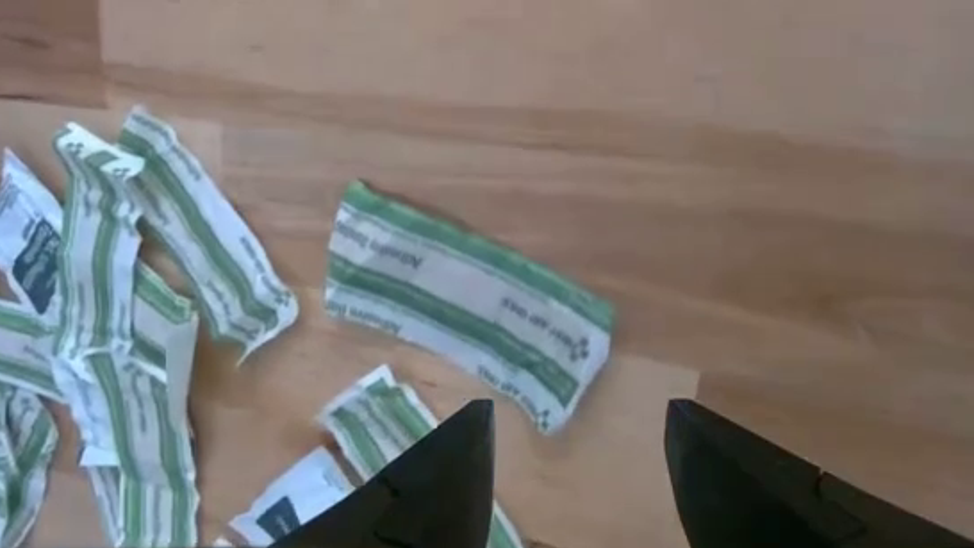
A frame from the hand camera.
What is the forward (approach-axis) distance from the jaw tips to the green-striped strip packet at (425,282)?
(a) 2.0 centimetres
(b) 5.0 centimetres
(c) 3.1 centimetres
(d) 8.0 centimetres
(b)

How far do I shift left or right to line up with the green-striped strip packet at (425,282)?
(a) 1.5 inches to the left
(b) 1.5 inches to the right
(a)

